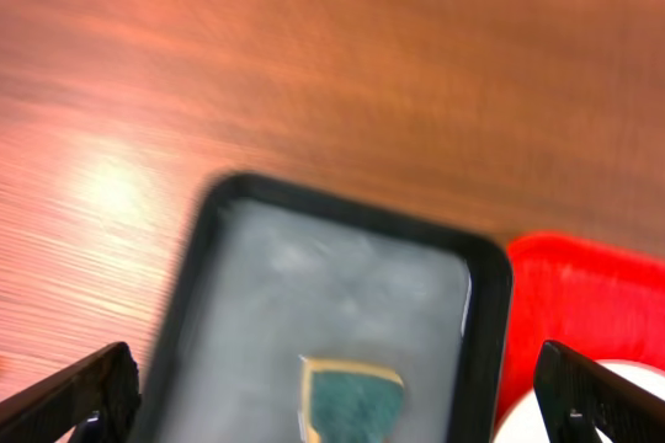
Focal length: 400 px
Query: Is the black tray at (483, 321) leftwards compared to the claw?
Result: no
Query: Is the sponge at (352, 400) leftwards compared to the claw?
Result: no
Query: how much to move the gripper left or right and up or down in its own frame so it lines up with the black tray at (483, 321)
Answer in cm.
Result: right by 9.2 cm, down by 9.3 cm
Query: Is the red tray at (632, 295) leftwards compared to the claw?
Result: no
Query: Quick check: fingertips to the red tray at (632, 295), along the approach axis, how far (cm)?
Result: 16.0 cm
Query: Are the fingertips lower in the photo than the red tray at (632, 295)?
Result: yes
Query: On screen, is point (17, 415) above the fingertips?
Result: no
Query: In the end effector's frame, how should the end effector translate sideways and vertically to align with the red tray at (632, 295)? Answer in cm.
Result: right by 21.1 cm, down by 9.9 cm
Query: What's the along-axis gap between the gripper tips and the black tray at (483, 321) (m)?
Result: 0.126 m
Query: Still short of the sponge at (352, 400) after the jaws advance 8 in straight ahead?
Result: no
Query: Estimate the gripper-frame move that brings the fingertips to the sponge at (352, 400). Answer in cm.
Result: right by 1.0 cm, down by 13.5 cm, forward by 10.2 cm
